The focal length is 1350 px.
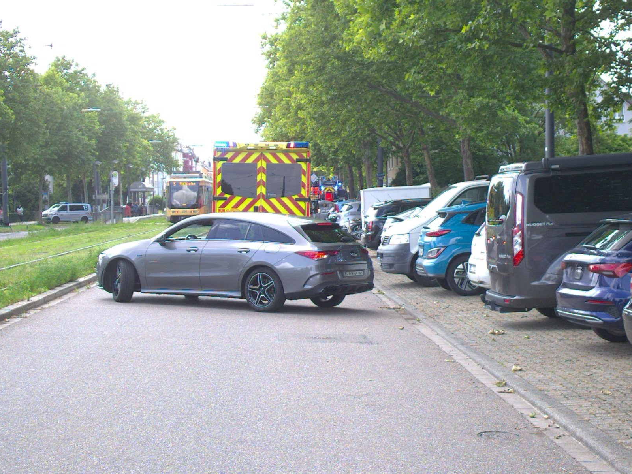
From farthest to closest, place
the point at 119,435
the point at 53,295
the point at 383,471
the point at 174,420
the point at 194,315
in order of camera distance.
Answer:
the point at 53,295 → the point at 194,315 → the point at 174,420 → the point at 119,435 → the point at 383,471

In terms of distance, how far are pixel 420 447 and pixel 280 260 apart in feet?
35.4

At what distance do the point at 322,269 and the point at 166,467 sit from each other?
11.3 meters

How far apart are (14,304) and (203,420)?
9.35 meters

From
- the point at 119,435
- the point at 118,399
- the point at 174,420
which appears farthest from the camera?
the point at 118,399

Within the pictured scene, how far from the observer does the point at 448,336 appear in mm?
16572

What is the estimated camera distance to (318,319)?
18.4 meters

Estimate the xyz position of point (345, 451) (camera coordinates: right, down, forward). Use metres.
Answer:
(0.19, 1.36, 8.63)

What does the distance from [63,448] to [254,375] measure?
3.81m

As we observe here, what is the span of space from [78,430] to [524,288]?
8095 mm

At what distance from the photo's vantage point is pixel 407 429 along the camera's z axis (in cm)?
949

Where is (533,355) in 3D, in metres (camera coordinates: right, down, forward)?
(2.24, 1.21, 13.97)

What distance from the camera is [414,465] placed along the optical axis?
8.13 metres

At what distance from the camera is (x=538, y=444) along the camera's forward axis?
903cm

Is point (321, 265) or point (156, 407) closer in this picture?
point (156, 407)

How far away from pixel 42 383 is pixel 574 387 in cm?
450

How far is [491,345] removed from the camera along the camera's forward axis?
15.1 metres

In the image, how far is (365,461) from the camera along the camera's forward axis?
836 cm

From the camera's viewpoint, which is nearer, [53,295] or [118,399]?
[118,399]

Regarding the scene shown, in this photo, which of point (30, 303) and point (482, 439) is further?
point (30, 303)

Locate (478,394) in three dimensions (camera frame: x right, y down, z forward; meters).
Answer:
(1.37, 1.31, 11.39)

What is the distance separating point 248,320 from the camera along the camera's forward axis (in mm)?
18137

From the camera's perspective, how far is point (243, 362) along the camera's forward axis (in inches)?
524
